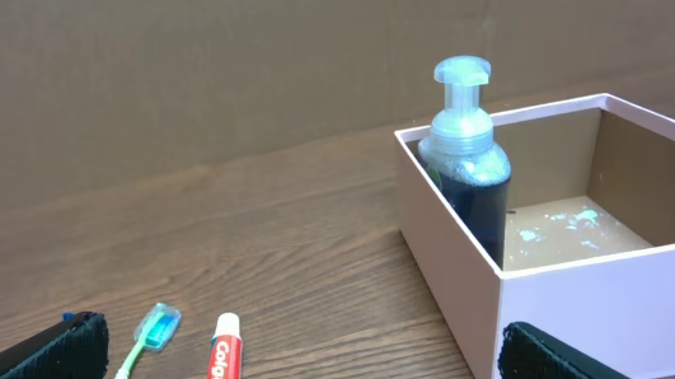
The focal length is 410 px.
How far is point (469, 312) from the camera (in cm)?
24.0
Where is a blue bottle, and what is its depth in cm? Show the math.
Location: (467, 162)
Edge pixels: (428, 171), (506, 155)
Apparent span = √((506 - 428)² + (171 - 155)²) = 80 px
Physical span ≈ 5.3 cm
Distance from the camera = focal length × physical span / apparent span = 410 × 5.3 / 80 = 27.2 cm
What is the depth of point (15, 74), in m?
0.510
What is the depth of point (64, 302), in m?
0.391
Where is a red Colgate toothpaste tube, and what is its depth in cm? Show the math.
Location: (223, 373)
Edge pixels: (209, 364), (240, 367)
Apparent span = √((240 - 209)² + (367 - 364)²) = 31 px
Physical span ≈ 2.1 cm
Distance from the camera = focal length × physical span / apparent span = 410 × 2.1 / 31 = 27.8 cm
